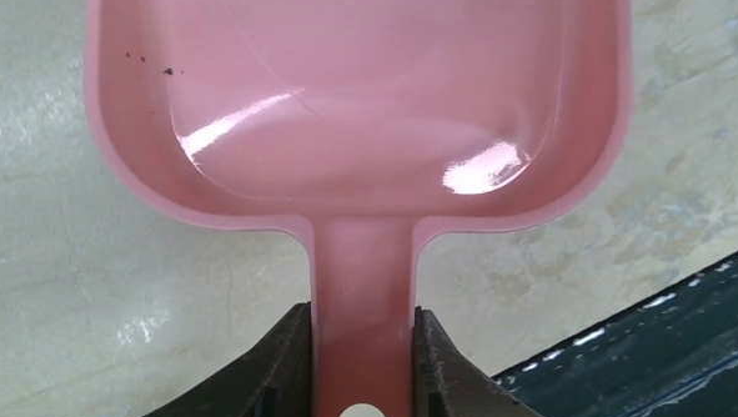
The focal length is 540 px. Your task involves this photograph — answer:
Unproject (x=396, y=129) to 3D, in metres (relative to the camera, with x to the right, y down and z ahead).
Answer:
(0.009, -0.025, 0.170)

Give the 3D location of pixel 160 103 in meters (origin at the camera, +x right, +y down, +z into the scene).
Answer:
(-0.062, -0.031, 0.163)

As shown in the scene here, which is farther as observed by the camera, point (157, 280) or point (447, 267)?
point (447, 267)

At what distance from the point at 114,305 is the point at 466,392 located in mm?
194

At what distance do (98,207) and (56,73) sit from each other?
53mm

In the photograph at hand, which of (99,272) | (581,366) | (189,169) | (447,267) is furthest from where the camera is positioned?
(581,366)

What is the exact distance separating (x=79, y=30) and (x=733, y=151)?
31.5cm

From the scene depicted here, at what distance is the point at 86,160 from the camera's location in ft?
0.716

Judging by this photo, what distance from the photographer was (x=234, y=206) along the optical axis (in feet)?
0.503

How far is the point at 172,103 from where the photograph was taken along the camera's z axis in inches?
6.52

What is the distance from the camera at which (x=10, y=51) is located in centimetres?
20.5

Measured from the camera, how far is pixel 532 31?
170 millimetres

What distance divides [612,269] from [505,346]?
0.071 metres

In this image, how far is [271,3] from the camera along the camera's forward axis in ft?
0.552

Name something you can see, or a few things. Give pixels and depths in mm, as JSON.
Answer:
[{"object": "dustpan handle", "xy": [360, 300], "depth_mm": 129}]

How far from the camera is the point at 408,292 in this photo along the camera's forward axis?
0.129 metres

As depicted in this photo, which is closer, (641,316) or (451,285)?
(451,285)

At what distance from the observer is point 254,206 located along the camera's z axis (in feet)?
0.533
